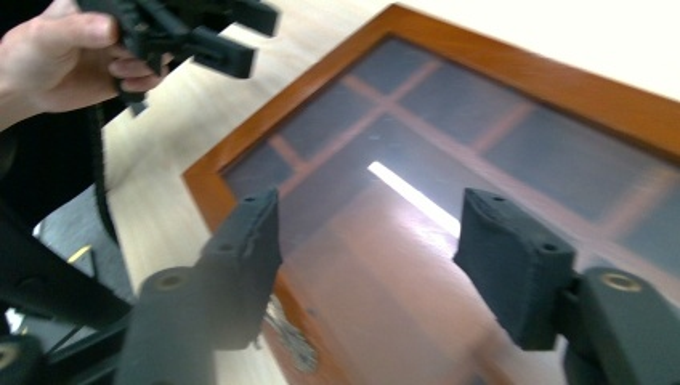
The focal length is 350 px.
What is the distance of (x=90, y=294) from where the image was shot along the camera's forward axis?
47.6cm

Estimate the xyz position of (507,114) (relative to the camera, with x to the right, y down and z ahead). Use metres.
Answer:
(0.109, -0.050, 0.226)

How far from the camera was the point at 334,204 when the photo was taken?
24.1 cm

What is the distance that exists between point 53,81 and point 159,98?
165mm

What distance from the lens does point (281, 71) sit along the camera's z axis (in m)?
0.365

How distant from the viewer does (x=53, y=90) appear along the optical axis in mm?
279

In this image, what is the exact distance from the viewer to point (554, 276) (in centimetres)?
6.9

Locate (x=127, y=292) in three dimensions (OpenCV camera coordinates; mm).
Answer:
(-870, 413, 1422)

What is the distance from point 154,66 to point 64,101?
11.6cm

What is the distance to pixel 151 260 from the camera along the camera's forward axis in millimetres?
291

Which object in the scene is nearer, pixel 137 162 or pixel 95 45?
pixel 95 45

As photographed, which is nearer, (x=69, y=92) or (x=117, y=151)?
(x=69, y=92)

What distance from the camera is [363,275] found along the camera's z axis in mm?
208

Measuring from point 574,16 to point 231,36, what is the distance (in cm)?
37.2

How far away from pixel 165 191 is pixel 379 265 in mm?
230

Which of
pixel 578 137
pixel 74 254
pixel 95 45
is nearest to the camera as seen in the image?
pixel 578 137

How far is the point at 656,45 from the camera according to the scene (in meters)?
0.225
